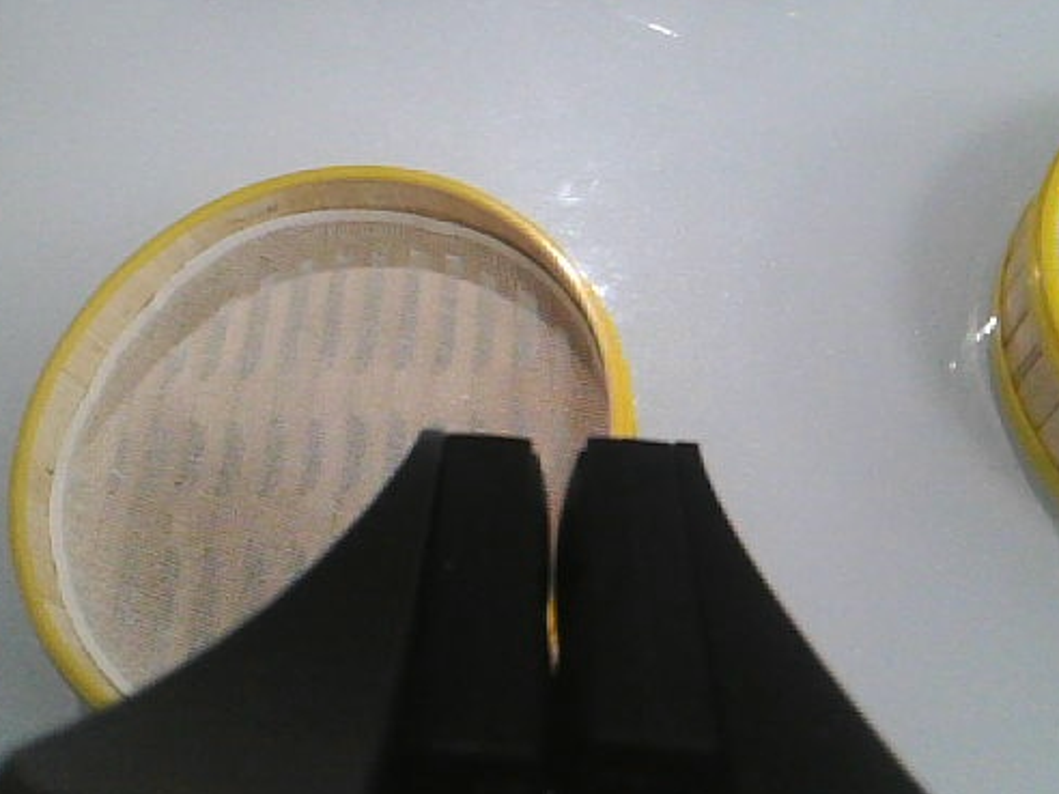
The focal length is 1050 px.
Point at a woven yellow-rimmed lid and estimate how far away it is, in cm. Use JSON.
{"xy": [239, 388], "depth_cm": 43.0}
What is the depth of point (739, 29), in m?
0.520
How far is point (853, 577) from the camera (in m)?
0.390
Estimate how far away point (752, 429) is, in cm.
42.2
